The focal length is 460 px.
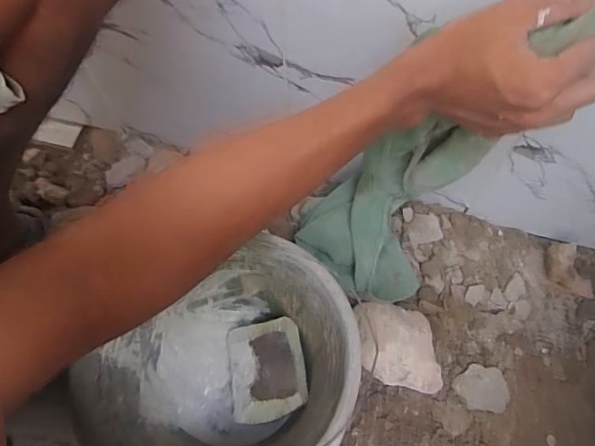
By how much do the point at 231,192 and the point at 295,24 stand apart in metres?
0.20

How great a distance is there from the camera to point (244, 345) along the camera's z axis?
55.9 cm

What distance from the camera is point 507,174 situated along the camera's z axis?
21.19 inches

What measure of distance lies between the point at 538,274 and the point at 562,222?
0.266 ft

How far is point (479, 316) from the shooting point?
2.060ft

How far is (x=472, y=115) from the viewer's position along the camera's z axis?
34.4 cm

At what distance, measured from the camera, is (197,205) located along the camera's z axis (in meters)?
0.31

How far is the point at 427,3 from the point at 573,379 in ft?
1.68

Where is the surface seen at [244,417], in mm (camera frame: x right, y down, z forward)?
(-58, 215, 517)

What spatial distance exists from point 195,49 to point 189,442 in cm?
41.8

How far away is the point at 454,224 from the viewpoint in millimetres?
629

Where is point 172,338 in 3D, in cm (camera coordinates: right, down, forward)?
(-14.5, 13.4, 55.0)

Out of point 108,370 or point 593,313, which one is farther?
point 593,313

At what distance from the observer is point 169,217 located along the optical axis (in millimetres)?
305

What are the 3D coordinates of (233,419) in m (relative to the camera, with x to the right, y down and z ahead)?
(-0.074, 0.229, 0.546)

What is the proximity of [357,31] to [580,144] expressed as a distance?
0.26 meters

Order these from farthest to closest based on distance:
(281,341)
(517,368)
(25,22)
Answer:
(517,368)
(281,341)
(25,22)

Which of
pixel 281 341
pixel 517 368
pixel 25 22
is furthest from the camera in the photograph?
pixel 517 368

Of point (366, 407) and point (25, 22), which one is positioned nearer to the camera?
point (25, 22)

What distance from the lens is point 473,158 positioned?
1.500 feet

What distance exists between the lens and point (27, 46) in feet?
1.00

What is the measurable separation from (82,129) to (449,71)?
0.59 metres

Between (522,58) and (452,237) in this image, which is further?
(452,237)
